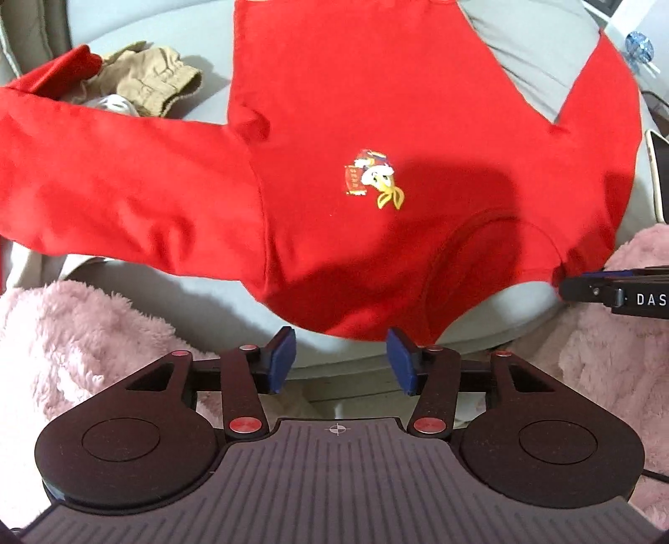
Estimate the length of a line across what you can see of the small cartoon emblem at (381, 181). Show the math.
Physical size: about 4.5 cm
Edge pixels: (347, 165), (403, 191)
Size in the image = sqrt((403 - 347)^2 + (191 - 165)^2) = 62 px
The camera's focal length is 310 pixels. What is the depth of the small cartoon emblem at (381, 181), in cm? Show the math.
Depth = focal length * physical size / size in the image = 310 * 4.5 / 62 = 22.5 cm
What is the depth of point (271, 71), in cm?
28.4
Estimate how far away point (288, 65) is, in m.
0.288
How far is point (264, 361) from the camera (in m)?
0.101
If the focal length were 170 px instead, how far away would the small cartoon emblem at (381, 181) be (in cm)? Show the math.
Depth = focal length * physical size / size in the image = 170 * 4.5 / 62 = 12.3 cm
